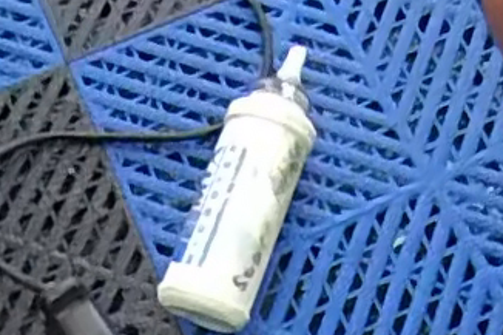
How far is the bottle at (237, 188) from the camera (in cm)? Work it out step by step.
Endpoints: (304, 46), (195, 324)
Physical span ≈ 19.9 cm
Span in pixels = √((304 - 195)² + (324 - 46)²) = 299 px
Focal length ≈ 940 px
Depth = focal length · physical span / span in pixels = 940 · 19.9 / 299 = 62.6 cm
